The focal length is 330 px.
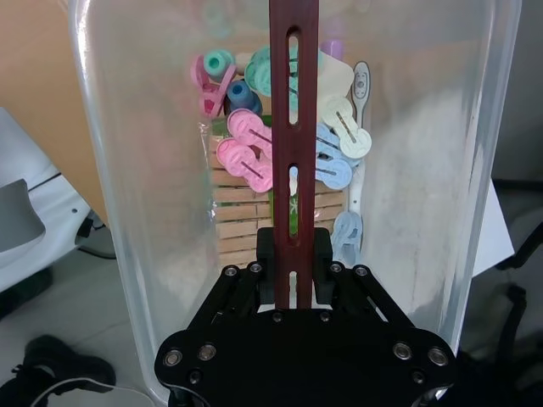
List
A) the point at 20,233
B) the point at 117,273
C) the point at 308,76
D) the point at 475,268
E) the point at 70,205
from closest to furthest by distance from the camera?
1. the point at 308,76
2. the point at 20,233
3. the point at 475,268
4. the point at 70,205
5. the point at 117,273

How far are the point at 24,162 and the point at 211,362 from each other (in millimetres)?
613

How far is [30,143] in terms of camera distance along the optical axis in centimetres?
55.3

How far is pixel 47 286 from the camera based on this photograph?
103.7cm

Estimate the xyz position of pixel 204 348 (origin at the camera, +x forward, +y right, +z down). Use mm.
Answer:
(110, -22, 48)

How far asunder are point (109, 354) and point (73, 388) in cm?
13.9

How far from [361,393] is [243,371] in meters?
0.035

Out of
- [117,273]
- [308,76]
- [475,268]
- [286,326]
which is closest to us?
[286,326]

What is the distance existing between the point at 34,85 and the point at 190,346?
0.444 m

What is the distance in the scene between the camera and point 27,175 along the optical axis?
56.4 centimetres

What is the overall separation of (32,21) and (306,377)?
19.18 inches

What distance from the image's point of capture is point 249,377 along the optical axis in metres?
0.101

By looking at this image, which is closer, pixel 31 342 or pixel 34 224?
pixel 34 224

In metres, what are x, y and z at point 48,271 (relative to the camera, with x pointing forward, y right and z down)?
(1.023, -0.685, 0.210)

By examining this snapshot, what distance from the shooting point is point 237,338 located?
0.114 m

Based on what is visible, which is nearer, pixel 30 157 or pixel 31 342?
pixel 30 157

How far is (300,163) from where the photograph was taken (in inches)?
5.95

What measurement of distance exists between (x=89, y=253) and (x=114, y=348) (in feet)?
1.247

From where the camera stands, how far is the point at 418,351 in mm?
107

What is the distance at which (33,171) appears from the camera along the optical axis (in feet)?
1.858

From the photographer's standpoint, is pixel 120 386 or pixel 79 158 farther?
pixel 120 386

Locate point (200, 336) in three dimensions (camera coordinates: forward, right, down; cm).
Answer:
(11.5, -2.4, 4.6)

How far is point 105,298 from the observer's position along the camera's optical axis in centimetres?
108.8
